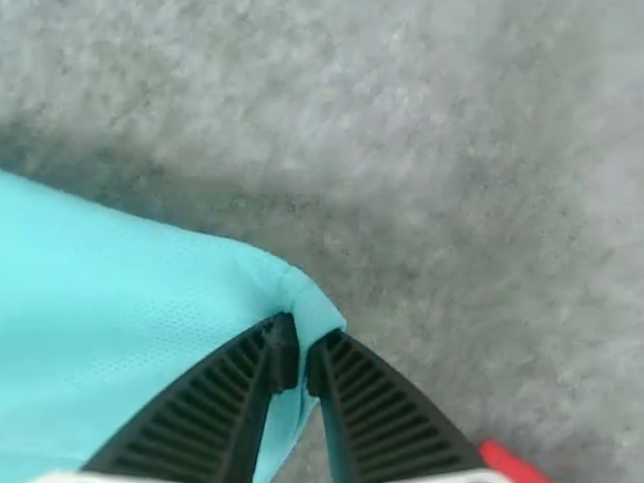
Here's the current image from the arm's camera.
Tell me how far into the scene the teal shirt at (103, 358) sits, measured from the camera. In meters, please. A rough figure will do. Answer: I'd estimate 0.15 m.
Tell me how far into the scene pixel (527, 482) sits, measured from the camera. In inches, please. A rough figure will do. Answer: It's roughly 8 in from the lens.
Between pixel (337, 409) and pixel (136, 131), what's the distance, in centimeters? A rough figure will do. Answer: Around 13 cm.
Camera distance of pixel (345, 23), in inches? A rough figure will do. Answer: 8 in or so.
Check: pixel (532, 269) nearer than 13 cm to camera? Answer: no
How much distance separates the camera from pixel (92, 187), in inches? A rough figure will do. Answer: Roughly 7 in from the viewpoint.
